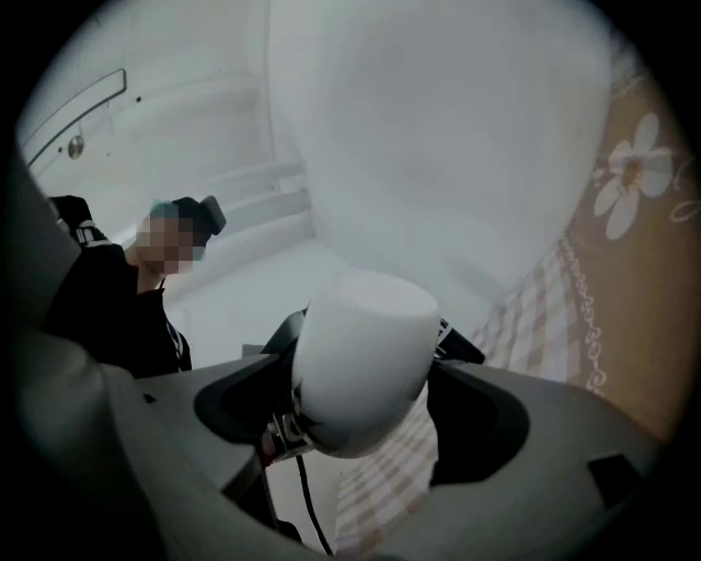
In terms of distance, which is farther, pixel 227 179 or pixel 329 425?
pixel 227 179

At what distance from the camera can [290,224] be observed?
982 mm

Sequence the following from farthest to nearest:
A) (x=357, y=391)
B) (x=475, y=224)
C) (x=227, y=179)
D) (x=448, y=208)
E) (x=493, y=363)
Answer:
1. (x=227, y=179)
2. (x=448, y=208)
3. (x=475, y=224)
4. (x=493, y=363)
5. (x=357, y=391)

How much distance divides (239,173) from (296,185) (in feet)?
1.275

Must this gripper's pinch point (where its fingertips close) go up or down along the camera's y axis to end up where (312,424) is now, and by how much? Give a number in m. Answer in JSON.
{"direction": "down", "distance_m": 0.028}

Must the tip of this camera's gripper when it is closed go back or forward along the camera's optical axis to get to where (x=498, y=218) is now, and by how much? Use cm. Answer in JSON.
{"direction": "forward", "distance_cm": 20.4}

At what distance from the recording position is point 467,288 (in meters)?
0.460

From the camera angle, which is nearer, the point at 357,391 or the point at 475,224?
the point at 357,391

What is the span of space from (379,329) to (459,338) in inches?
14.56

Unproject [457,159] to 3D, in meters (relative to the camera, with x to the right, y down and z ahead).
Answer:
(0.261, -0.291, 0.318)

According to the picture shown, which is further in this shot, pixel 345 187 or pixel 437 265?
pixel 345 187

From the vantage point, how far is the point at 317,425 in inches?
2.77

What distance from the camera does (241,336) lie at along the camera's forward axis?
61.2cm

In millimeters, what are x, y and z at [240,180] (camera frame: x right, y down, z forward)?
(-562, -483, 666)

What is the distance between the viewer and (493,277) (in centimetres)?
38.1

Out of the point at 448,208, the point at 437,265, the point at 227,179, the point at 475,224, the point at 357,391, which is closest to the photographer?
the point at 357,391

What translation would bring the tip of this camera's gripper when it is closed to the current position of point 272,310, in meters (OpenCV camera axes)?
(-0.359, 0.104, 0.596)

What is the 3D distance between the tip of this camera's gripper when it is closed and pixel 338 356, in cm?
4.9

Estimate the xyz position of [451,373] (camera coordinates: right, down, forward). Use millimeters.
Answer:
(45, 44, 62)

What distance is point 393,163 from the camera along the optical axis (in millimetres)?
451

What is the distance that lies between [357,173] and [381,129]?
0.189 meters

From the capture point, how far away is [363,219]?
0.678 m

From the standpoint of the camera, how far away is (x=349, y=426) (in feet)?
0.219

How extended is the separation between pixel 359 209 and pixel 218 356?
867 millimetres

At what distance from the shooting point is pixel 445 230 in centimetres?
43.8

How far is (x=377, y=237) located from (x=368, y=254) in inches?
4.53

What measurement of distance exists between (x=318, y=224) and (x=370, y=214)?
461 millimetres
